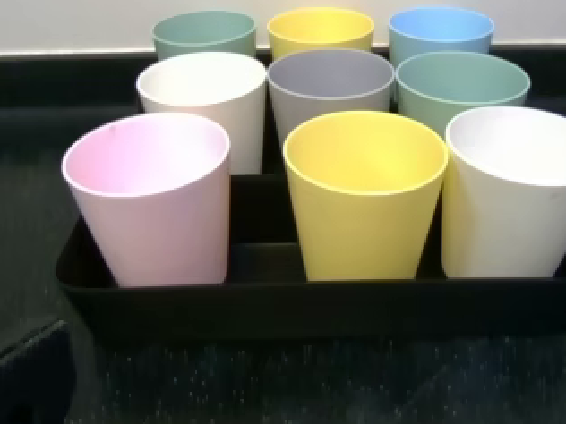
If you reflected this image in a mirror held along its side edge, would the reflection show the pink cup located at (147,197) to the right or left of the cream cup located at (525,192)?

right

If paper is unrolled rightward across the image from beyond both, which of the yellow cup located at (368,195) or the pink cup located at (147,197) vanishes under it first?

the pink cup

